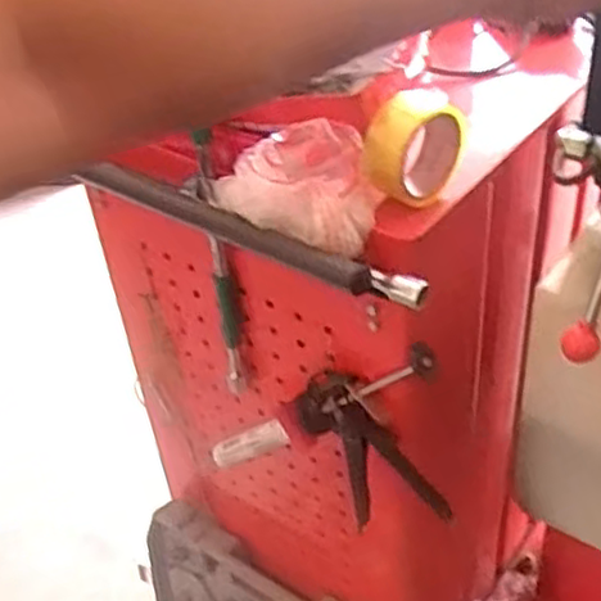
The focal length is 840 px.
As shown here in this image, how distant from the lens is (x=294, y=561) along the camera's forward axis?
3.911 ft

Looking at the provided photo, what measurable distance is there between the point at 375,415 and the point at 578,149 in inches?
13.06

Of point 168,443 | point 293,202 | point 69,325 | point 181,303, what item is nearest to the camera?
point 293,202

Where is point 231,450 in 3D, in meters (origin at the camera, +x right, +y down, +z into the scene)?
(-0.077, 0.168, 0.955)

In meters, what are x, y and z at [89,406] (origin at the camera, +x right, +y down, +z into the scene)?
(-0.554, 0.277, 2.240)

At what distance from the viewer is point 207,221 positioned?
0.756m

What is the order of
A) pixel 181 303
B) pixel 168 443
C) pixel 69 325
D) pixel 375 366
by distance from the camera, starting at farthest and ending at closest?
pixel 69 325, pixel 168 443, pixel 181 303, pixel 375 366

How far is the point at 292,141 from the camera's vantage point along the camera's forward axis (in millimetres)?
706

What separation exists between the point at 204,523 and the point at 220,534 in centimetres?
2.9

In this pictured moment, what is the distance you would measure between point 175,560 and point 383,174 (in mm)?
837

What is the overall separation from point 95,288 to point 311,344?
143.0 cm

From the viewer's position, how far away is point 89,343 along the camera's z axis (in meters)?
2.229

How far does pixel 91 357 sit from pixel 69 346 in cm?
12.0

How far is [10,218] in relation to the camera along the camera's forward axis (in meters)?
2.435

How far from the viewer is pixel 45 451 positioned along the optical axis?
7.541 feet

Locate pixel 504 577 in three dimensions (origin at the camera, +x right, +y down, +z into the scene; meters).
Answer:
(0.356, 0.482, 1.459)

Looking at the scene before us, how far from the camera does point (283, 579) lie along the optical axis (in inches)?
47.83

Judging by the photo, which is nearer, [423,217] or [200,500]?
[423,217]

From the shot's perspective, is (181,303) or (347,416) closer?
(347,416)

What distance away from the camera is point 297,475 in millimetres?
1054

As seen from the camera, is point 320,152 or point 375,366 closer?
point 320,152

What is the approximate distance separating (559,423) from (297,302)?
28.2 cm

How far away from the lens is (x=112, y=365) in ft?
7.200
